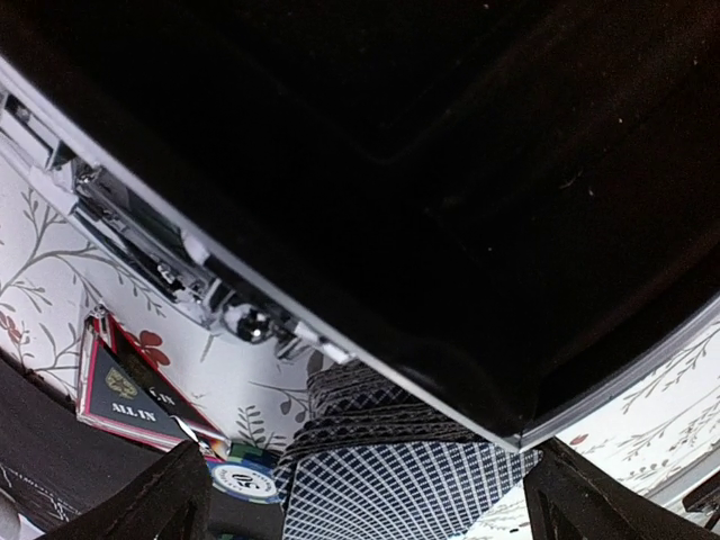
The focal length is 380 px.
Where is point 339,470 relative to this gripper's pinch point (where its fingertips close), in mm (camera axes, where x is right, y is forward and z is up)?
(-7, -6, 1)

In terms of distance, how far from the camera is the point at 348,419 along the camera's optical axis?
0.290ft

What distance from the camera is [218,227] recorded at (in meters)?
0.04

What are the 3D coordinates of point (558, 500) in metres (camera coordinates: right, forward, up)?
(0.051, 0.077, -0.060)

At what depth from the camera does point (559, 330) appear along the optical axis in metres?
0.06

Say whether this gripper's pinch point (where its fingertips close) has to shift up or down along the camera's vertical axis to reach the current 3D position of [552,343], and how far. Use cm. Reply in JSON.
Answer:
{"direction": "up", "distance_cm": 3.9}

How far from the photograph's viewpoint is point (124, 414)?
4.48 inches

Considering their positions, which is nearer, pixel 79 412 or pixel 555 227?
pixel 555 227

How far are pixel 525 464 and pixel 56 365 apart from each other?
0.547 feet

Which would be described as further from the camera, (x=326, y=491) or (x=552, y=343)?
(x=326, y=491)

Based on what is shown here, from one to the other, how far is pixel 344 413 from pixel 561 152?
0.07 meters

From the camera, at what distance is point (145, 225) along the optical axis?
7.7 cm

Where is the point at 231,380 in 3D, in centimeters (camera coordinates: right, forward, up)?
(-3.9, 10.7, -3.4)

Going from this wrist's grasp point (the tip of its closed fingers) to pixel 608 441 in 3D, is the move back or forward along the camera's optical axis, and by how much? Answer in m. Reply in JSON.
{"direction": "forward", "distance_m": 0.025}

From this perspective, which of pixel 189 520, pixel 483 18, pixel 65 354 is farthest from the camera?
pixel 65 354

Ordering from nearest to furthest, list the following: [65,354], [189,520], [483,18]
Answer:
[483,18] → [189,520] → [65,354]

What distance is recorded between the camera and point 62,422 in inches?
5.37

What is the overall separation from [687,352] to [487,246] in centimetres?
9.2

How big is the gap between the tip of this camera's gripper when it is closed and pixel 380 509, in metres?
0.02

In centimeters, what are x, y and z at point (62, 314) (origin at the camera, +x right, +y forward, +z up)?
(-9.9, 10.0, -1.5)

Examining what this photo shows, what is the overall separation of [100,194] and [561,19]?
9.2 cm

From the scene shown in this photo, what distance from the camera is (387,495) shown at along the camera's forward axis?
0.307ft

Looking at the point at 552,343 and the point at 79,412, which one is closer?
the point at 552,343

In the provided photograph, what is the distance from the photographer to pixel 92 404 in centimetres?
11.4

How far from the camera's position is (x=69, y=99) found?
31 mm

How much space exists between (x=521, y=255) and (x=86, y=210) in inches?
3.61

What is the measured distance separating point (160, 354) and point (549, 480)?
0.381ft
